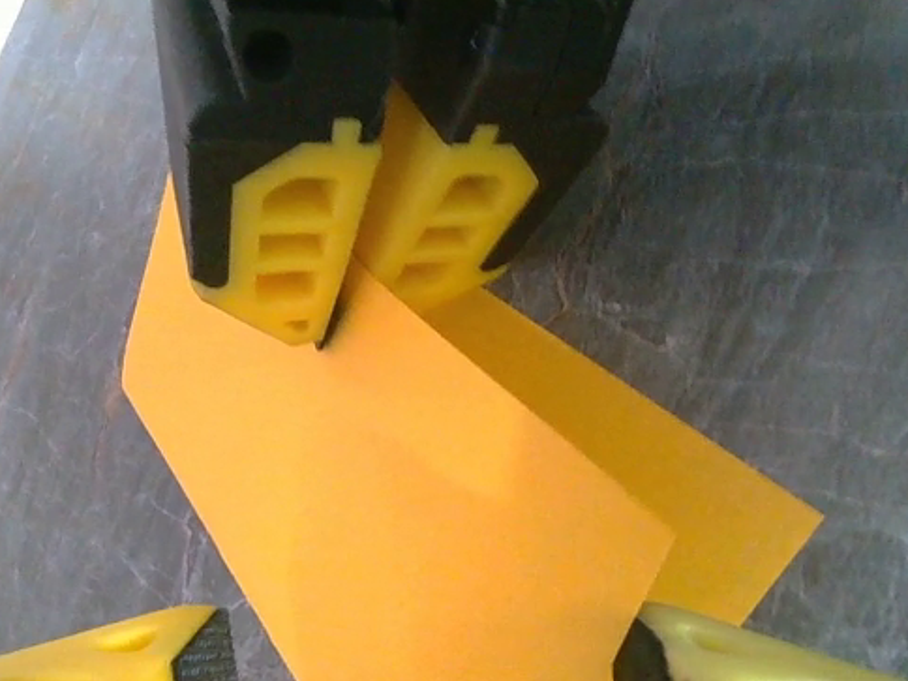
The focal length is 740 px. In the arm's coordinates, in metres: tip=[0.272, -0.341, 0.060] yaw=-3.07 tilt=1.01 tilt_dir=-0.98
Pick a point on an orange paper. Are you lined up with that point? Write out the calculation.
Orange paper: pixel (447, 571)
Going straight down, the gripper lands at: (495, 645)
Offset right in the picture: about -0.009 m
Offset up in the picture: about 0.011 m
Picture right, in the arm's axes = (cos(yaw), sin(yaw)) = (cos(-3.07), sin(-3.07)) = (-0.997, -0.072)
Picture up, in the arm's axes = (-sin(yaw), cos(yaw)) = (0.072, -0.997)
Move = offset right * picture right + offset up * picture up = -0.009 * (-0.997, -0.072) + 0.011 * (0.072, -0.997) = (0.010, -0.010) m
Goal = tip + move = (0.272, -0.341) + (0.010, -0.010) = (0.282, -0.351) m
Length of the move = sqrt(0.010^2 + (-0.010)^2) = 0.014 m
Lined up (within 0.02 m)? 0.014 < 0.02, so yes
